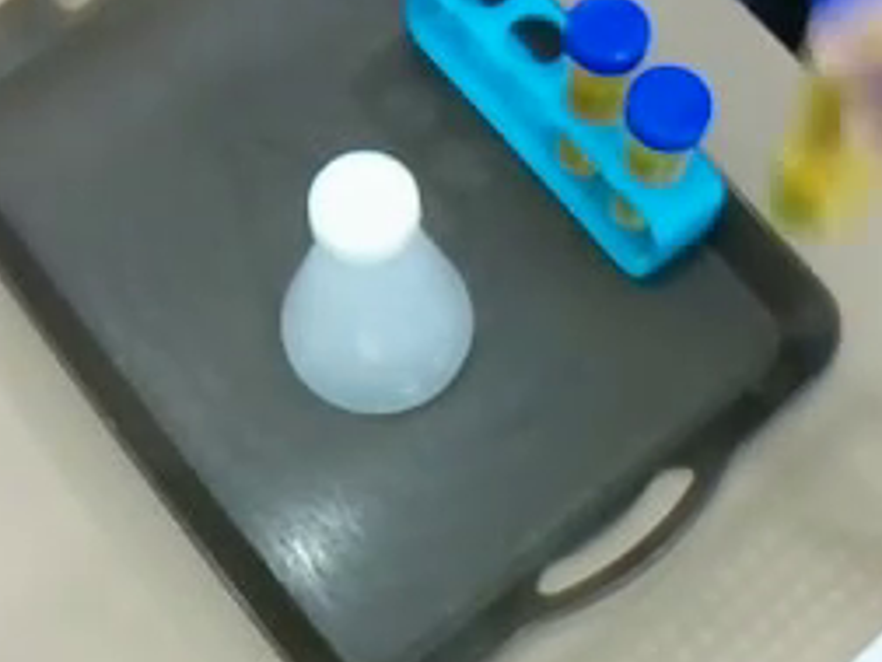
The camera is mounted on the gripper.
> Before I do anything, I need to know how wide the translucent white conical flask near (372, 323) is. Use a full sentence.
The real width of the translucent white conical flask near (372, 323) is roughly 0.071 m.
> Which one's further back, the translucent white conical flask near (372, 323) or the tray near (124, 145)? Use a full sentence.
Of the translucent white conical flask near (372, 323) and the tray near (124, 145), the one sitting further away is the tray.
